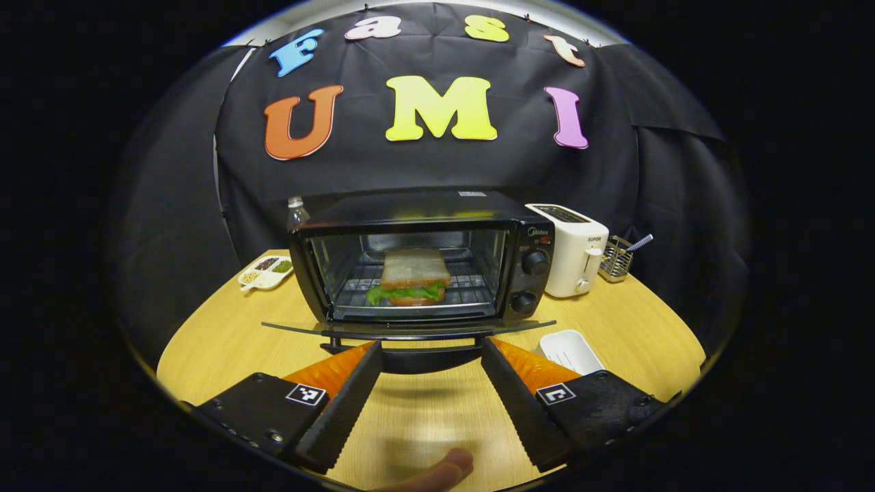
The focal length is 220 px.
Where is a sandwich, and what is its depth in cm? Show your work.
Pixel: (414, 281)
Endpoints: (381, 277), (450, 277)
Size in the image = 450 - 381 = 69 px
Actual size ≈ 9.7 cm
Depth = focal length × actual size / size in the image = 220 × 9.7 / 69 = 30.9 cm
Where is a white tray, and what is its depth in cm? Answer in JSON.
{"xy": [268, 279], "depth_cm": 39.6}
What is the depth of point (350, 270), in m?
0.362
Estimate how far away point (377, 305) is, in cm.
29.7
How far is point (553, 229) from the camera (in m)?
0.218
